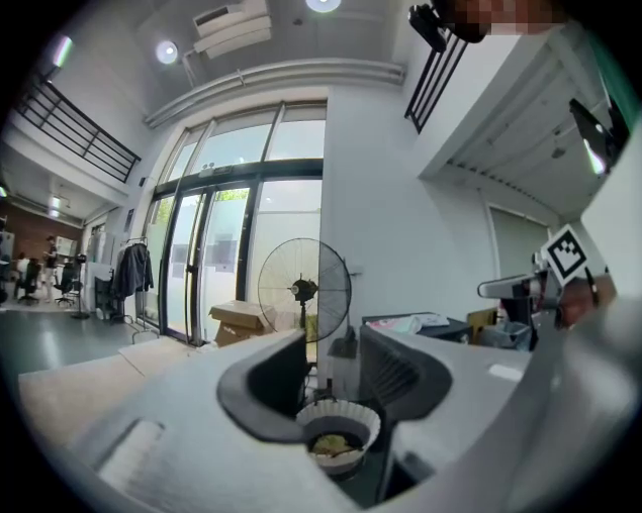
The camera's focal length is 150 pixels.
| camera-to-surface at (250, 306) distance (m) | 1.46 |
| the surface at (228, 311) distance to camera (m) | 1.22 |
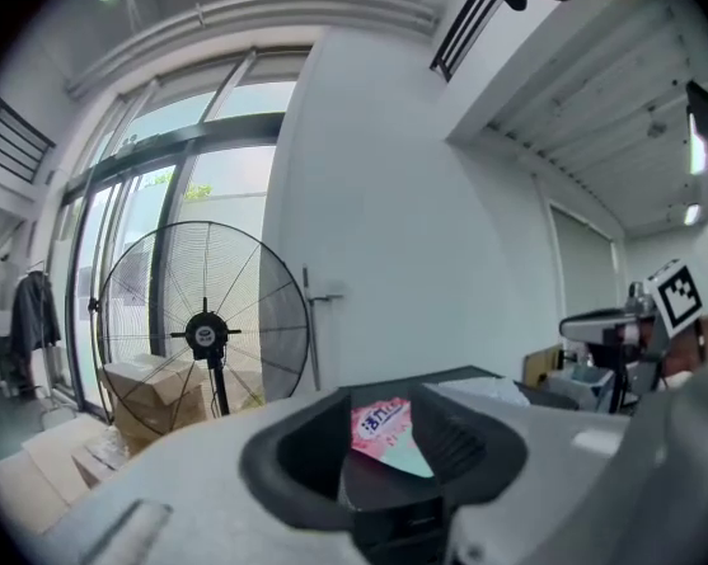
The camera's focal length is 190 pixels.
| camera-to-surface at (285, 183) distance (m) | 0.99 |
| the surface at (481, 142) distance to camera (m) | 1.17 |
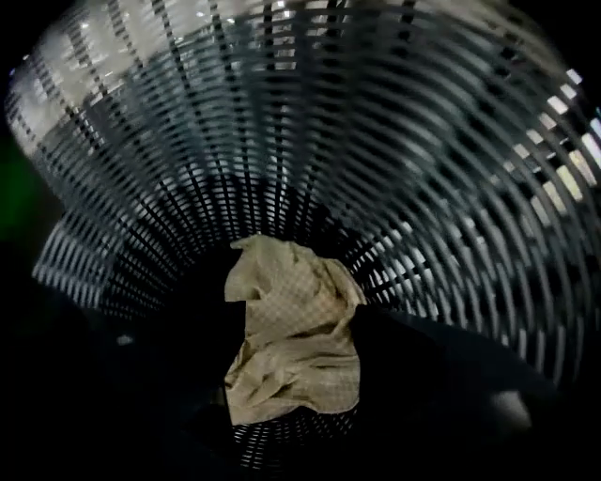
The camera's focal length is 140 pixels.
| camera-to-surface at (225, 162) distance (m) | 0.14 |
| the surface at (246, 126) distance to camera (m) | 0.11 |
